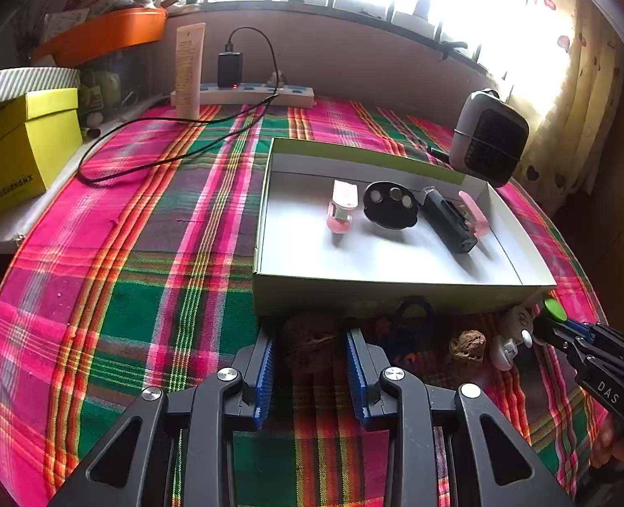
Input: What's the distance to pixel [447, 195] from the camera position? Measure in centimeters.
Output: 24.7
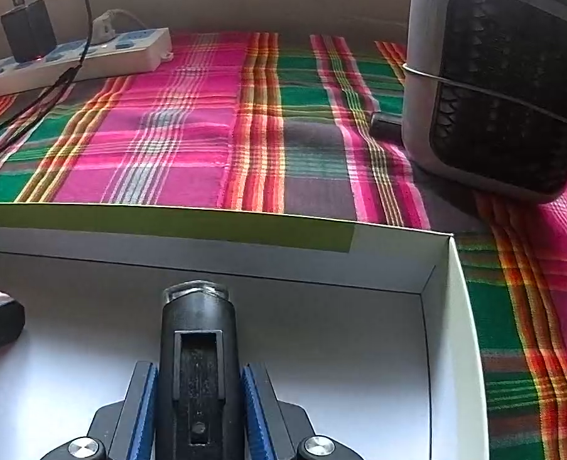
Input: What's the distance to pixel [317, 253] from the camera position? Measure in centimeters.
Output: 14.5
